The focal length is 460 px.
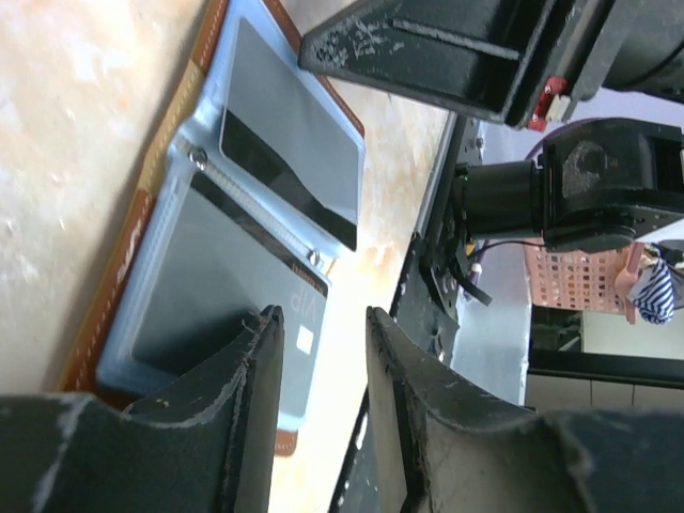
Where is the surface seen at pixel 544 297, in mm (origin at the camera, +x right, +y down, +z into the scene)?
(377, 77, 874)

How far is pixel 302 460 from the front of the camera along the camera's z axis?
19.3 cm

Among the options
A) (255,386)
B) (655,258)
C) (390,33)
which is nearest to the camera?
(255,386)

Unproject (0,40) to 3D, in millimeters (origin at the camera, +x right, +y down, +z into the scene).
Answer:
(-71, -45, 91)

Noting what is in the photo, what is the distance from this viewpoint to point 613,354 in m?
4.194

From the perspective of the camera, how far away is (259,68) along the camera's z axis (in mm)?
154

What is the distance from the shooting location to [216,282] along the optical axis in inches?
5.27

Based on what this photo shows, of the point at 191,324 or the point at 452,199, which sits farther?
the point at 452,199

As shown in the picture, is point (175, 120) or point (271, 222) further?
point (271, 222)

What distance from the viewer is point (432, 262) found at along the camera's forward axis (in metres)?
0.323

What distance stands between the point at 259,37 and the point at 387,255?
0.502 feet

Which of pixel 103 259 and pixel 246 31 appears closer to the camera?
pixel 103 259

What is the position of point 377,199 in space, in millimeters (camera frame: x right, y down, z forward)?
(20, -33, 268)

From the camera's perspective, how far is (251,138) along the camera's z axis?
148 millimetres

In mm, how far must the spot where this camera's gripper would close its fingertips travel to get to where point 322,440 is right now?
86

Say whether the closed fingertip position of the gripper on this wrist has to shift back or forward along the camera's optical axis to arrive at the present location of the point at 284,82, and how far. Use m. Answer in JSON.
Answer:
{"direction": "forward", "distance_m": 0.019}

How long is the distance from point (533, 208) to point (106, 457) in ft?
1.165

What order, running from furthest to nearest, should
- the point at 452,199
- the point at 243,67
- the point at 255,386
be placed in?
the point at 452,199, the point at 243,67, the point at 255,386

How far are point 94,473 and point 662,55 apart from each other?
223 mm

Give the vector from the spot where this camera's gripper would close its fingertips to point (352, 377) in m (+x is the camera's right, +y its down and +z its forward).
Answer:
(0.011, 0.042, 0.085)

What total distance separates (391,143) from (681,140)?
0.641ft

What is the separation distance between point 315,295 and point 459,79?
3.99 inches

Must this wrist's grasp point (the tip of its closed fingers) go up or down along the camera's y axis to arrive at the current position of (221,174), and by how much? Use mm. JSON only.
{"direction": "up", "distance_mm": 44}

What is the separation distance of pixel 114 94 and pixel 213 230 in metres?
0.044

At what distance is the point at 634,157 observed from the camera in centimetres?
30.5

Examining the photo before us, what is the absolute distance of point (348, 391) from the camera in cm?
23.1

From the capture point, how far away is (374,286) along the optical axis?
10.31 inches
